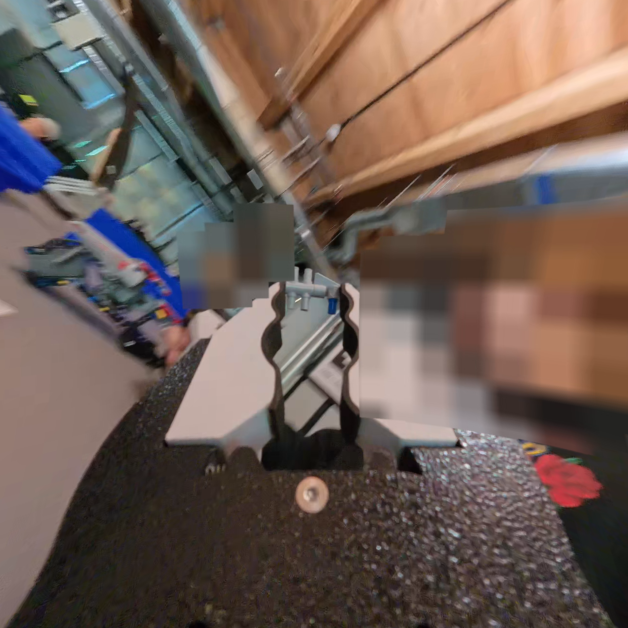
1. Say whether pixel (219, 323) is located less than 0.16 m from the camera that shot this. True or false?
False
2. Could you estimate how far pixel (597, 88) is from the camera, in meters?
The distance between the lens and pixel (597, 88) is 1.41 m.
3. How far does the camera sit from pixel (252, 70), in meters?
From the viewpoint of this photo, pixel (252, 70) is 3.54 m away.
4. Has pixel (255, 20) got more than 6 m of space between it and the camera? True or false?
False
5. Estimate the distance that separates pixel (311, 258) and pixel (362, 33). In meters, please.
Straight-line distance, pixel (311, 258) to pixel (362, 33): 2.47 m.
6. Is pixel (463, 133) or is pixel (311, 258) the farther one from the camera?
Comparing pixel (311, 258) and pixel (463, 133), the more distant object is pixel (311, 258).
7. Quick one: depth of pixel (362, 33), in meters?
The estimated depth of pixel (362, 33) from the camera is 2.34 m.
